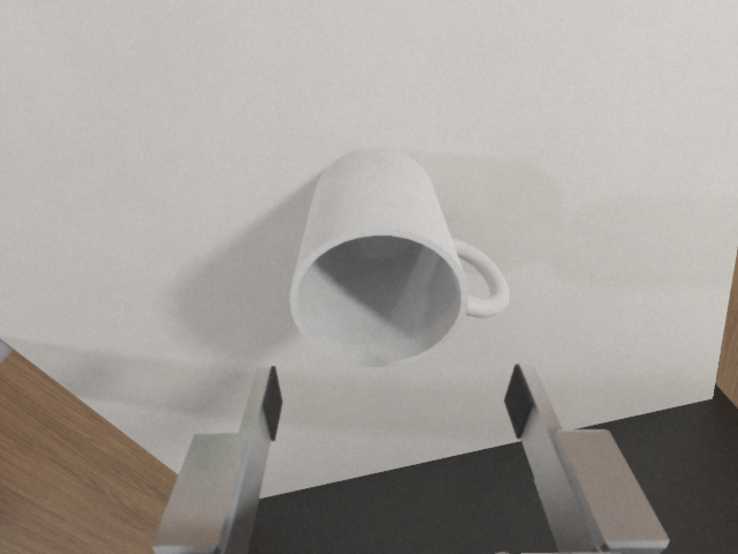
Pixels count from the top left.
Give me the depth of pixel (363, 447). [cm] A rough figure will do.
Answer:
41 cm
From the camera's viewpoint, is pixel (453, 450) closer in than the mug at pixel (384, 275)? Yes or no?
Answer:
no
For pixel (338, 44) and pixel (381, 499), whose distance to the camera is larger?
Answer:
pixel (381, 499)
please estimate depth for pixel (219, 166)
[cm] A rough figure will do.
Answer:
24 cm
